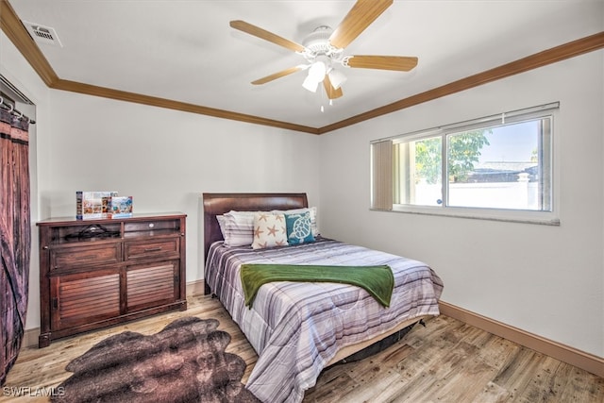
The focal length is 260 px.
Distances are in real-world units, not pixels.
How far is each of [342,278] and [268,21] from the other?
1.84 metres

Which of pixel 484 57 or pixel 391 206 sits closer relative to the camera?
pixel 484 57

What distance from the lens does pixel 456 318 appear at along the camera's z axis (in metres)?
2.66

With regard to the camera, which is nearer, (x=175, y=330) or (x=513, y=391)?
(x=513, y=391)

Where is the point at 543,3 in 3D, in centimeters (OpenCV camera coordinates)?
(143, -118, 153)

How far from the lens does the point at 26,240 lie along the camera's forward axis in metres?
2.01

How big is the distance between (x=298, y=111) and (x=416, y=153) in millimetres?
1641

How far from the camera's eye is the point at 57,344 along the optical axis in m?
2.18

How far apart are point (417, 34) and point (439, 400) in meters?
2.46

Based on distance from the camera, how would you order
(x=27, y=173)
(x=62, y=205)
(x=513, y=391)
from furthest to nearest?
1. (x=62, y=205)
2. (x=27, y=173)
3. (x=513, y=391)

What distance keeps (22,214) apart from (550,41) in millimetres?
4143

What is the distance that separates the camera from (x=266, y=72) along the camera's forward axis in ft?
7.80

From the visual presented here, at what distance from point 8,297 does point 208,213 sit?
5.95ft

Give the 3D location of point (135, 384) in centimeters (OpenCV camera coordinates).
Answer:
(-112, 124, 173)

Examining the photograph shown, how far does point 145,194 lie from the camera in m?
3.01

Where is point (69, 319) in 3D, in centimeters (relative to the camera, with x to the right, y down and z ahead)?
(-203, 103, 224)

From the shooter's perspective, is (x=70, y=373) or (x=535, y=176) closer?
(x=70, y=373)

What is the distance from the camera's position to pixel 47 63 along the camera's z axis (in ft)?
7.23

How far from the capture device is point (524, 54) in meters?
2.07

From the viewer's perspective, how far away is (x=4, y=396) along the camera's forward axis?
1648mm

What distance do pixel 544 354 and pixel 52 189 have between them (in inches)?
184

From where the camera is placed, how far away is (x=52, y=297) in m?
2.17

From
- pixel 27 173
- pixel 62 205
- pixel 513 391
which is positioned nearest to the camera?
pixel 513 391
